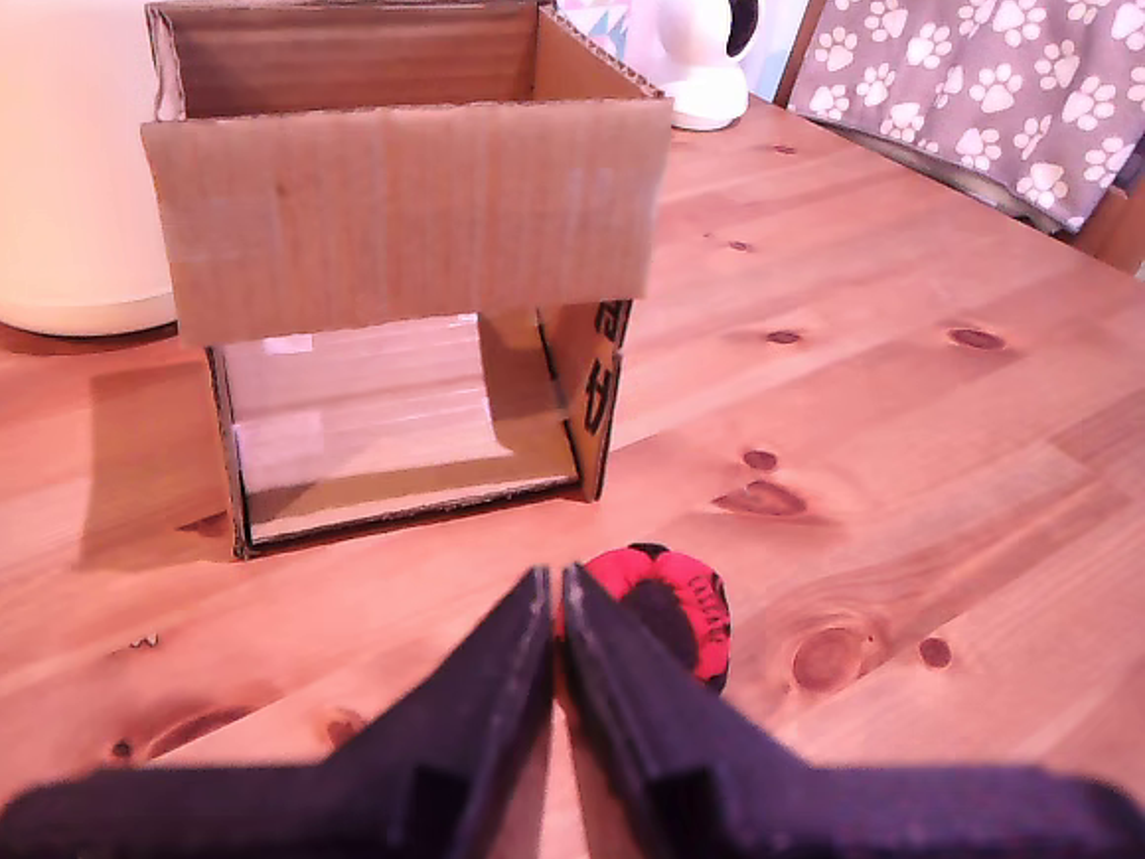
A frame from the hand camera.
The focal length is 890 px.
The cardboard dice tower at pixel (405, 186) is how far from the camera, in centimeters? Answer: About 24.1 centimeters from the camera.
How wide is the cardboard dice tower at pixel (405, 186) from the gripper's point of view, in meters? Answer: Approximately 0.145 meters.
